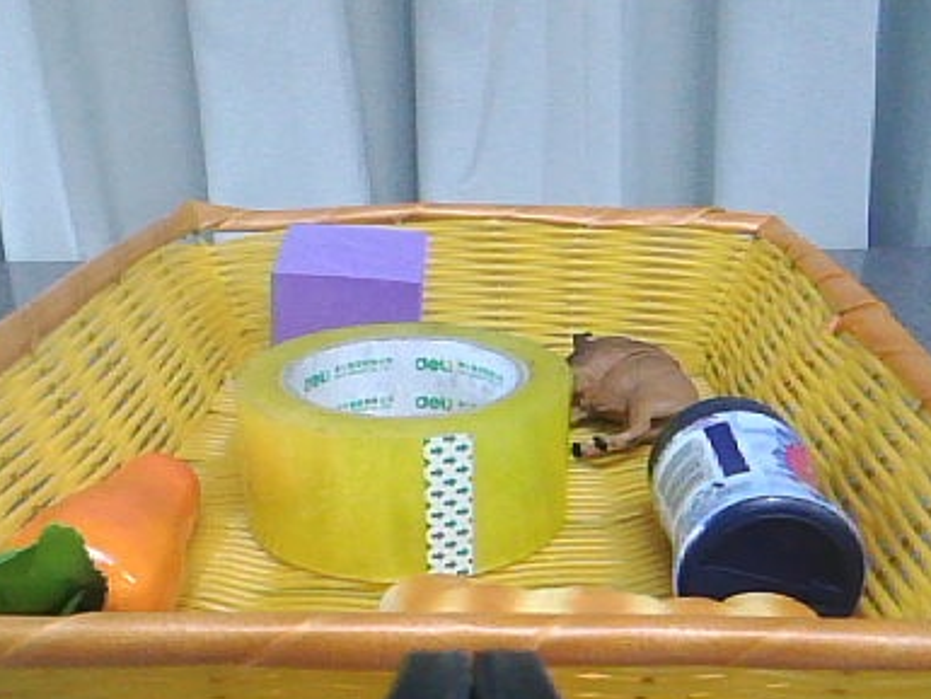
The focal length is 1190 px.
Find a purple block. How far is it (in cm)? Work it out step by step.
Position in the image: (339, 276)
Edge pixels: (274, 284), (421, 284)
Apparent size = 421 - 274 = 147 px
Actual size ≈ 5.8 cm
Distance = focal length × actual size / apparent size = 1190 × 5.8 / 147 = 47.0 cm
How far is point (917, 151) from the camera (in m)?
0.740
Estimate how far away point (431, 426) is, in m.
0.345
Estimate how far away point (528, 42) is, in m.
0.701
